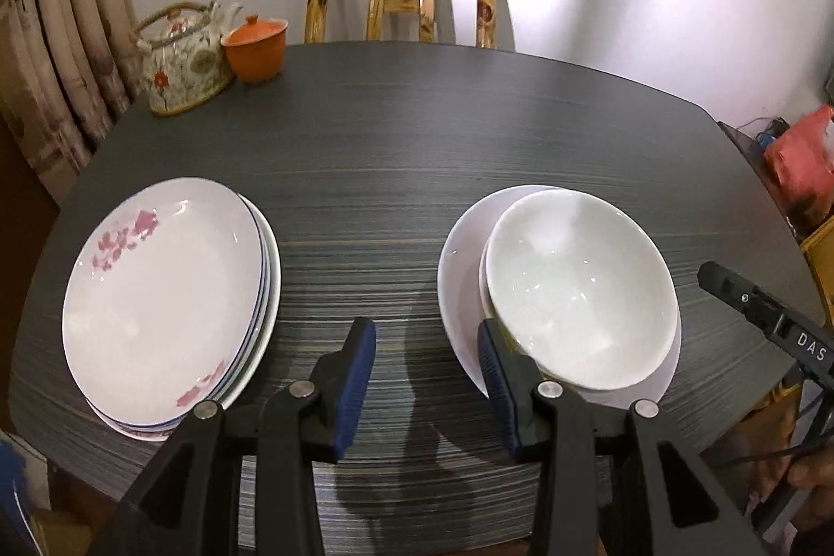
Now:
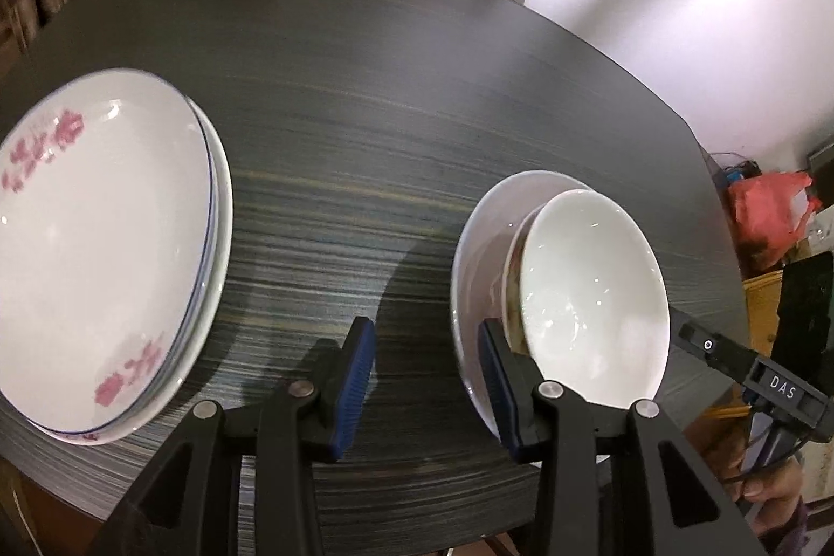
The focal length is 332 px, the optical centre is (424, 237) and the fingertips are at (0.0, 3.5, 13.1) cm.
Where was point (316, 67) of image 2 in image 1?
[337, 153]
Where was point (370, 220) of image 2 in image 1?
[394, 262]
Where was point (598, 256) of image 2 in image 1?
[588, 242]
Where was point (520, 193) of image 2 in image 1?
[498, 207]
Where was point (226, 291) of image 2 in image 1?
[282, 327]
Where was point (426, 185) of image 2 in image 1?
[438, 227]
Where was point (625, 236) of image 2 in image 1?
[609, 222]
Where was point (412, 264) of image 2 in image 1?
[432, 290]
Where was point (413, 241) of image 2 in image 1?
[431, 272]
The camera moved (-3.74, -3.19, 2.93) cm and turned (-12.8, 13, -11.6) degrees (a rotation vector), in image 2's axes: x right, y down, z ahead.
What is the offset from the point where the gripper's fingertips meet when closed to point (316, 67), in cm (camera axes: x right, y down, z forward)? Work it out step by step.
Same point in image 1: (337, 153)
Lens distortion: too large to triangulate
Depth ≈ 20.5 cm
Right of the camera ≈ -7.7 cm
Down from the camera ≈ -12.2 cm
Offset = (right, down, depth) - fingertips = (-7.7, -12.2, 20.5) - (0.0, 3.5, 13.1) = (-7.7, -15.7, 7.4) cm
If I closed now, would that point be between the fingertips? no
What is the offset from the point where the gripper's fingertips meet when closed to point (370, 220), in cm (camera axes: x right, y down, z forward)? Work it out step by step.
Same point in image 1: (394, 262)
Lens distortion: small
Corrected for the turn = (394, 262) rotated by (12.8, -13, 11.6) degrees = (318, 172)
Shift in x = 318 - 370 = -52 px
Pixels from centre = 318 - 424 = -106 px
Depth = (focal length × move right - pixels from centre × move ahead) / shift = (332 × (-3.74) - (-106) × 2.93) / (-52) = (-1241.68 - (-310.58)) / (-52) = -931.1 / (-52) = 17.9 cm
Right of the camera = (x - centre x) × depth / focal length = (370 - 424) × 17.9 / 332 = -2.9 cm
Down from the camera = (y - centre y) × depth / focal length = (220 - 237) × 17.9 / 332 = -0.9 cm
Offset = (right, down, depth) - fingertips = (-2.9, -0.9, 17.9) - (0.0, 3.5, 13.1) = (-2.9, -4.4, 4.8) cm
If I closed now, would that point be between the fingertips? no
